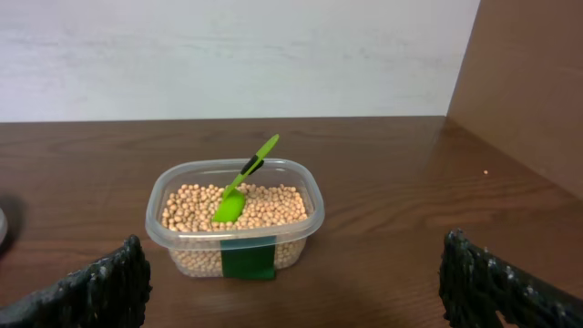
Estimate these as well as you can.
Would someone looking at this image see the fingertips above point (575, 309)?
Yes.
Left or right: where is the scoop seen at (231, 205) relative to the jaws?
The scoop seen at (231, 205)? left.
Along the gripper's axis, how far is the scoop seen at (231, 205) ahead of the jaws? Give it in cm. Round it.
It's 19 cm.
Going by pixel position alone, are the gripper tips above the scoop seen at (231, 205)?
No.
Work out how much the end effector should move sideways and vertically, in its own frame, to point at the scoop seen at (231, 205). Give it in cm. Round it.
Go 6 cm to the left and 9 cm down.
